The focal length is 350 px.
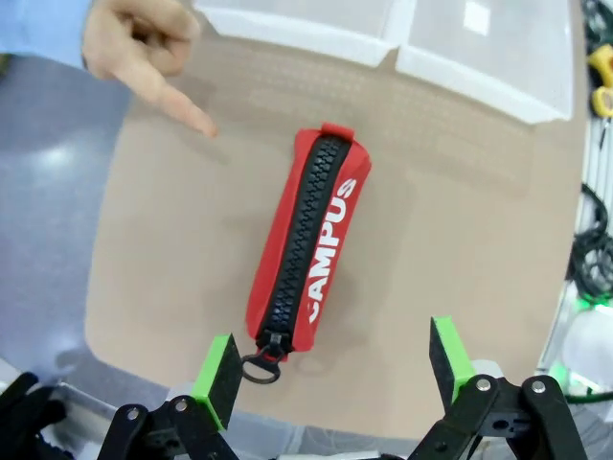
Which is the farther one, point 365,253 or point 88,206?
point 88,206

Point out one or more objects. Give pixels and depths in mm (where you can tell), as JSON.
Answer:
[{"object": "red pouch", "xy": [306, 253], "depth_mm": 271}, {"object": "zip ring", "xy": [257, 366]}]

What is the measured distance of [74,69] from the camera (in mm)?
1249

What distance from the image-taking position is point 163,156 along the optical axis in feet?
1.199

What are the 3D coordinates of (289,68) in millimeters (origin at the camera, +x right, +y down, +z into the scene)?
(-21, -190, 364)

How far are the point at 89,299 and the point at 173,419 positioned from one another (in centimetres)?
36.9

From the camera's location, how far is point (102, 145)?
1267 millimetres

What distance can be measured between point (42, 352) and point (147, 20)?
1.805 meters

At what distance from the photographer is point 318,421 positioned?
0.382 meters

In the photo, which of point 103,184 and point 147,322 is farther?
point 103,184

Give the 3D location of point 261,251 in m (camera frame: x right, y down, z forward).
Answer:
(-0.051, 0.017, 0.372)

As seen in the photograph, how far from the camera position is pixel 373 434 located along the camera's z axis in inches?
15.10

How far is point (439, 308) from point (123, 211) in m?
0.385

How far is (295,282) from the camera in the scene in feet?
0.888

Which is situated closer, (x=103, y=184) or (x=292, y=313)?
(x=292, y=313)

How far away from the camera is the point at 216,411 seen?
0.339 ft

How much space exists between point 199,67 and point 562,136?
1.569ft

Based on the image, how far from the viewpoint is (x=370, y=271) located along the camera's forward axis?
375 millimetres
